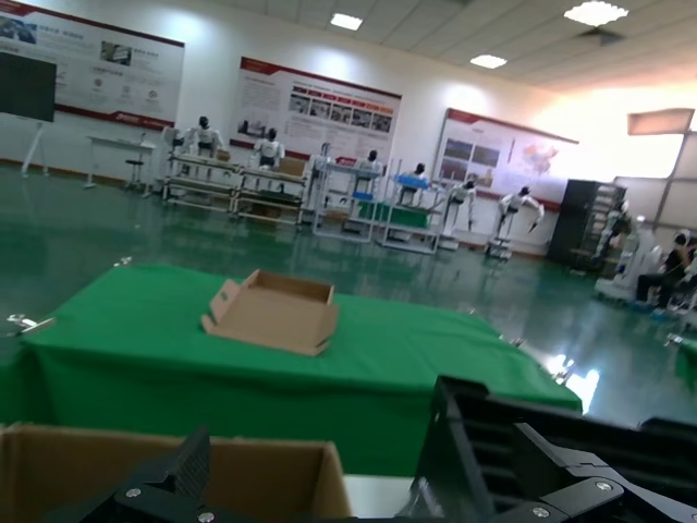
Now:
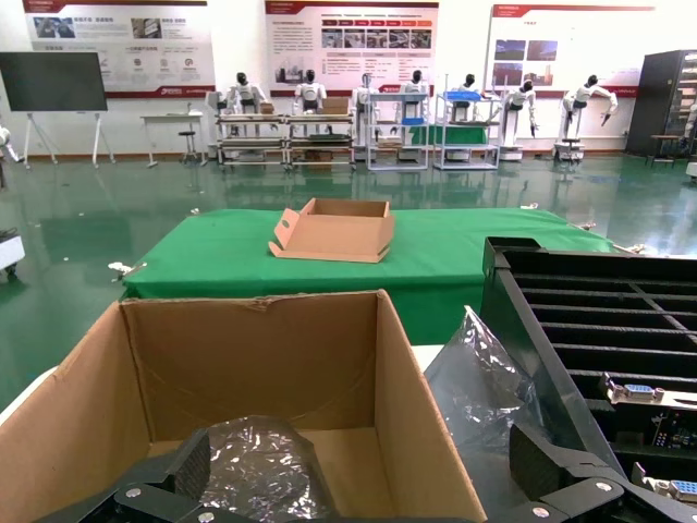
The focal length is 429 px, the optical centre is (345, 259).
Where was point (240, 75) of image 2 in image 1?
[202, 119]
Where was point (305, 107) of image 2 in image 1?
[262, 162]
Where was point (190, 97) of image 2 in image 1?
[145, 128]
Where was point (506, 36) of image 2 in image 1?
[457, 137]
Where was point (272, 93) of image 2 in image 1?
[232, 141]
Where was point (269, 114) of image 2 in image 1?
[224, 162]
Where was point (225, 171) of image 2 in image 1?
[167, 208]
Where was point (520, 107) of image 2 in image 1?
[461, 201]
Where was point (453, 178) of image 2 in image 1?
[392, 255]
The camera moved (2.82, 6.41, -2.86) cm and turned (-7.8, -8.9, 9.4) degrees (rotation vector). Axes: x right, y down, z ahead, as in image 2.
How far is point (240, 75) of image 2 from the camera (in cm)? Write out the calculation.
Same point in image 1: (202, 119)
Lens distortion: small
Corrected for the turn = (202, 119) rotated by (7.8, 8.9, -9.4) degrees = (242, 80)
Disparity in y = 80 - 75 = 5 px, too small to triangulate
Depth ~ 576.9 cm
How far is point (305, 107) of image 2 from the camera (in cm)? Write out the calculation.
Same point in image 1: (262, 162)
Lens distortion: small
Corrected for the turn = (262, 162) rotated by (7.8, 8.9, -9.4) degrees = (308, 111)
Disparity in y = 111 - 107 = 4 px, too small to triangulate
Depth ~ 590.9 cm
